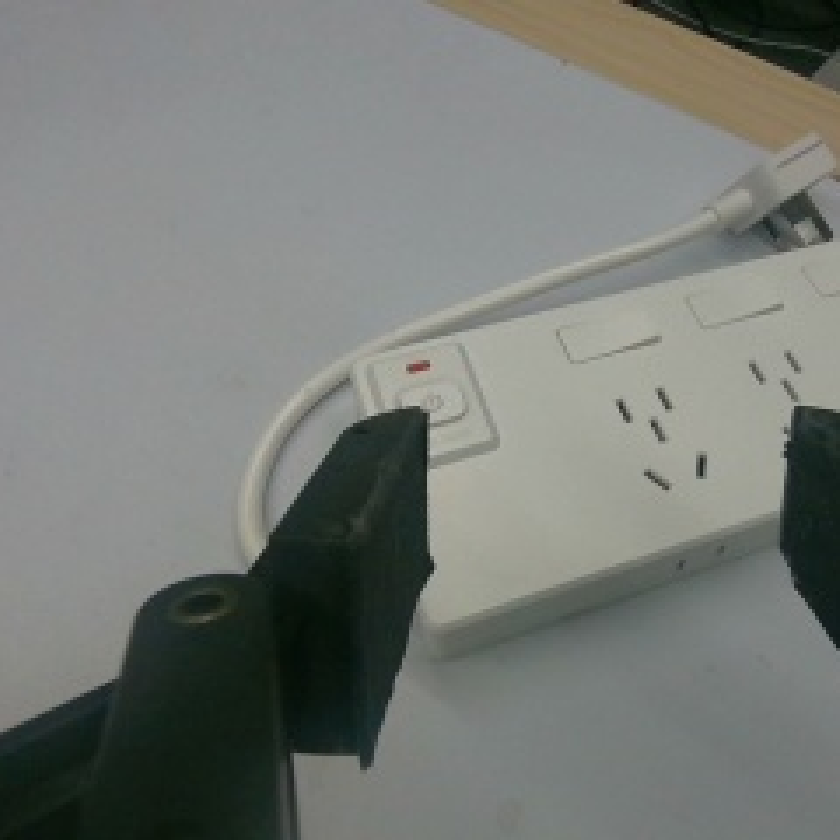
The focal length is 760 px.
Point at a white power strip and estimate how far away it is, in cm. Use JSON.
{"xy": [607, 404], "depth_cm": 21.6}
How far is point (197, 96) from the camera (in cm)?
31.9
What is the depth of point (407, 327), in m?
0.24
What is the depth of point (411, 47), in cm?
34.8
